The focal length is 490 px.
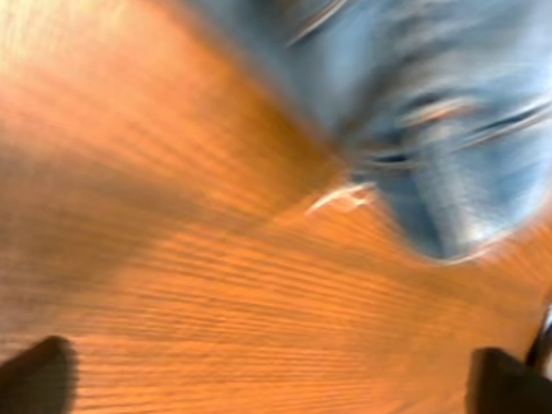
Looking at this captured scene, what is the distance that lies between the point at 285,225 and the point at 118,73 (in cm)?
9.0

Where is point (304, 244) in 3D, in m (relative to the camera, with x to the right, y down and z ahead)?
(0.012, 0.015, 0.204)

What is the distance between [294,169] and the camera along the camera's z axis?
0.18 metres

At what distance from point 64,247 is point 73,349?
34 mm

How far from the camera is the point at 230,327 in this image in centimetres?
19.1

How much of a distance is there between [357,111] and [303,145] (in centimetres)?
4.5

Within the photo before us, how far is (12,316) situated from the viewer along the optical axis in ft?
0.43

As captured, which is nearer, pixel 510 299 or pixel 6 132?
pixel 6 132

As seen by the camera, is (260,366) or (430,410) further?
(430,410)

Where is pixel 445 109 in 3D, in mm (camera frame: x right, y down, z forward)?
(46, -27, 134)

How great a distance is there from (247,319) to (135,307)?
0.05m

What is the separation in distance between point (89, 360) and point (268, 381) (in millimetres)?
94

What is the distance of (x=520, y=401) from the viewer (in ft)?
0.26

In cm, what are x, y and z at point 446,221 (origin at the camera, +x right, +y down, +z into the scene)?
(5.0, 0.4, 14.4)

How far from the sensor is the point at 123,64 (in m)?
0.13

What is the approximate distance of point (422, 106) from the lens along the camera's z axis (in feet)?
0.44

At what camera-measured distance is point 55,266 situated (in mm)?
133

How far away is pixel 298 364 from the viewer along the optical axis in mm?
233

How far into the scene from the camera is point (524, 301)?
46.4 centimetres

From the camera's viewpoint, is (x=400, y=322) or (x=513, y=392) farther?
(x=400, y=322)

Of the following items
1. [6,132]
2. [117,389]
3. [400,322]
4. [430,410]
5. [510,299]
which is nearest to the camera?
[6,132]

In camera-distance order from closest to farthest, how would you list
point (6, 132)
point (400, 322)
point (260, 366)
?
point (6, 132) → point (260, 366) → point (400, 322)
